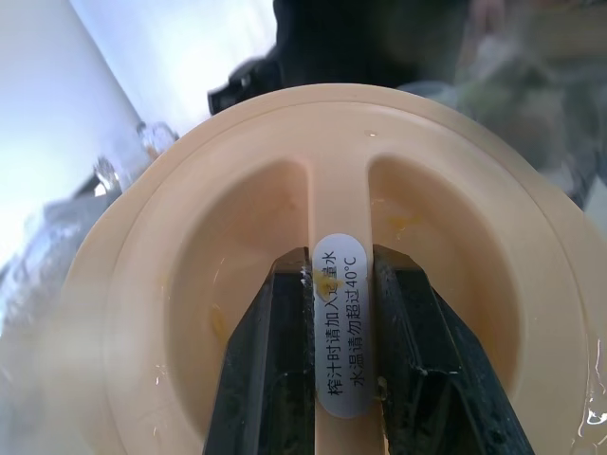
Q1. For this image, determine the depth of the lid @ (313,275). Answer in millimeters. Roughly is fine.
A1. Looking through the camera, the lid @ (313,275) is about 86mm away.

Q2. From where this photo was taken, how far away is the surface at (469,156)? Answer in millimeters. Roughly is fine.
A2. Relative to the camera, the surface at (469,156) sits at a depth of 111mm.

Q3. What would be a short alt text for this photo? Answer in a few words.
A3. Black gripper holding a peach-coloured lid

Q4. What depth would a depth sensor at the camera report for the glossy white sticker @ (340,327)? Answer in millimeters. Roughly is fine.
A4. The estimated depth of the glossy white sticker @ (340,327) from the camera is 80mm.

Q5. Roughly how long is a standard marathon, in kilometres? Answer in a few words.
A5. About 42 kilometres

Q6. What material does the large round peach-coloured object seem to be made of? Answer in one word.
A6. Plastic

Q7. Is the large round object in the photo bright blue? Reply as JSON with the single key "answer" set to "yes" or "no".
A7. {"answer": "no"}

